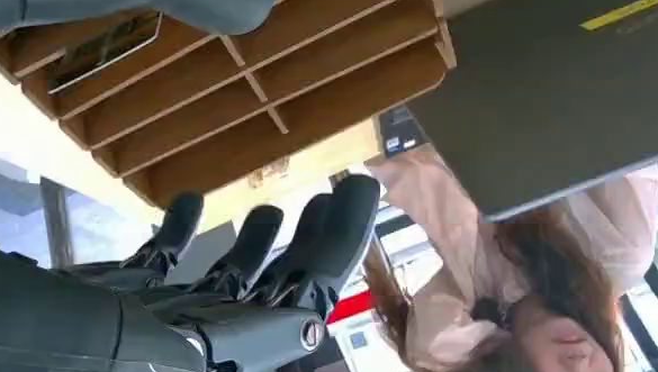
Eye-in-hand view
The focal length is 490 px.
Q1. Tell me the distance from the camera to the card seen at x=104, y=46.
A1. 8.1 inches

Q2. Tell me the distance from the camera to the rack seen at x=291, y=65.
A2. 10.7 inches

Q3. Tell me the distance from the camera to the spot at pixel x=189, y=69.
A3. 10.2 inches

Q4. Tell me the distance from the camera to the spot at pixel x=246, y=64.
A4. 9.8 inches

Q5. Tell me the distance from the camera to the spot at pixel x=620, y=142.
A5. 11.2 inches

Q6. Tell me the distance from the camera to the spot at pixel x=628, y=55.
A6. 13.6 inches

